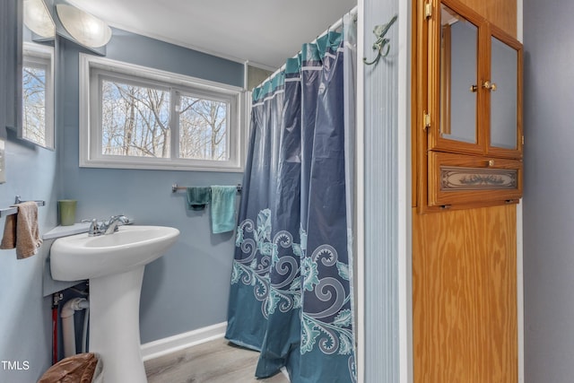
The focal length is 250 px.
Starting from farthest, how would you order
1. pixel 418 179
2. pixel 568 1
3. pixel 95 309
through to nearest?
pixel 95 309 → pixel 568 1 → pixel 418 179

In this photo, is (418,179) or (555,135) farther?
(555,135)

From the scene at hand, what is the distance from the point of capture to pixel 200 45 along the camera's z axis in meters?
1.83

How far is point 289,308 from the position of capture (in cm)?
151

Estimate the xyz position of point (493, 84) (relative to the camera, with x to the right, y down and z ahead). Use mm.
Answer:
(728, -376, 882)

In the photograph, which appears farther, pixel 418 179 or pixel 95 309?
pixel 95 309

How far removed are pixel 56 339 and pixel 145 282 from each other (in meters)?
0.48

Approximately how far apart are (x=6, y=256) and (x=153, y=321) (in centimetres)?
119

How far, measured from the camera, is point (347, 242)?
1.17 m

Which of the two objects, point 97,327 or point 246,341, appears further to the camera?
point 246,341

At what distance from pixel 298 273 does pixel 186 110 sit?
4.80ft

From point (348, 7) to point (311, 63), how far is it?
17.2 inches

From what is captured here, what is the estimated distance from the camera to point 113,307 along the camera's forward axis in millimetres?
1252

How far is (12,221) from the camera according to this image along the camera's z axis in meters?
0.69

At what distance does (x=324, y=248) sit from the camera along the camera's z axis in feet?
4.00

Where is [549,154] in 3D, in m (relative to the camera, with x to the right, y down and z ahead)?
(1.04, -0.15, 0.99)

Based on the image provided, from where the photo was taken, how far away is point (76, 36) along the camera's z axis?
1406 mm

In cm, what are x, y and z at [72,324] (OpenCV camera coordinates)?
(-119, 74, 139)

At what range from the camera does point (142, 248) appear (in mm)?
1175

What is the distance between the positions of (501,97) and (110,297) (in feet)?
6.35

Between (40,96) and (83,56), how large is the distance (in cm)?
70

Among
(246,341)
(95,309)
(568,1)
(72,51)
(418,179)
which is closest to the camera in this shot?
(418,179)

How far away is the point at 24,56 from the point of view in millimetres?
833
